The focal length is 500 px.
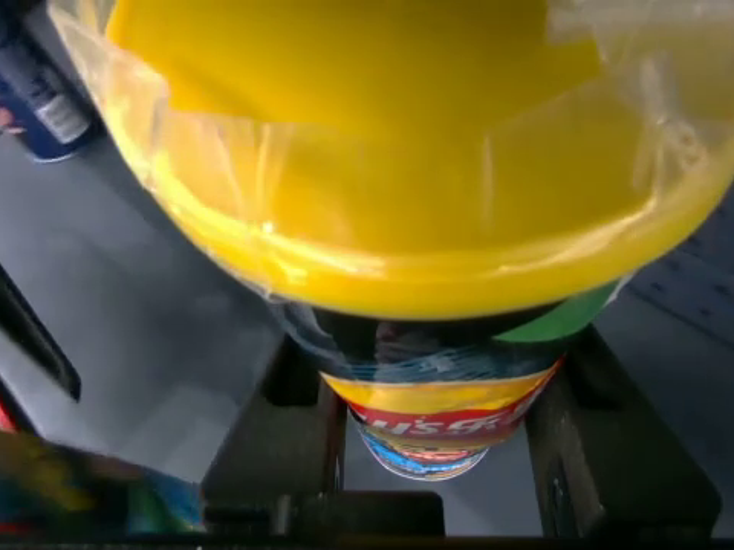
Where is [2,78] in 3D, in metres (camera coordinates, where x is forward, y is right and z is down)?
(0.361, -0.256, -0.138)

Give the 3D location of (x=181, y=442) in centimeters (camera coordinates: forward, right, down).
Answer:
(26.9, -9.8, 8.9)

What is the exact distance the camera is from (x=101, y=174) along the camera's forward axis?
1.334ft

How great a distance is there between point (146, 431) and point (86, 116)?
0.282 m

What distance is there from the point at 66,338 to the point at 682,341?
361mm

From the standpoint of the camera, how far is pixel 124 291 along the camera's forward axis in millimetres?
335

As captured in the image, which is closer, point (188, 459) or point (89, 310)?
point (188, 459)

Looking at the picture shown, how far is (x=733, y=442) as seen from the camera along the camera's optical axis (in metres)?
0.226

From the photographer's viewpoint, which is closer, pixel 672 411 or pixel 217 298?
pixel 672 411

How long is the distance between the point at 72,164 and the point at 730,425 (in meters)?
0.485

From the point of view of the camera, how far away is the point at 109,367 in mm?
303

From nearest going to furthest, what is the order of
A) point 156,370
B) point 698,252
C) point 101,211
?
1. point 698,252
2. point 156,370
3. point 101,211

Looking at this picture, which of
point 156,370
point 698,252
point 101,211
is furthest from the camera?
point 101,211

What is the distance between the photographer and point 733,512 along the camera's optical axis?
0.695 feet

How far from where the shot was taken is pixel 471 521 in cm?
22.3

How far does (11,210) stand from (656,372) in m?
0.464

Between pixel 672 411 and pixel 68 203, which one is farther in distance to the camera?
pixel 68 203

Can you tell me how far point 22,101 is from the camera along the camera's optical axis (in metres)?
0.377

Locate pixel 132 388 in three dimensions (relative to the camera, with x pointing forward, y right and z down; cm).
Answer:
(29.2, -13.4, 6.5)

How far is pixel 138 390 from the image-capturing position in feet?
0.954

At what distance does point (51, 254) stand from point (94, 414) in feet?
0.467

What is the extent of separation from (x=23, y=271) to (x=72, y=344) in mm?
87

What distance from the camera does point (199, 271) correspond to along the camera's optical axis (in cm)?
33.4
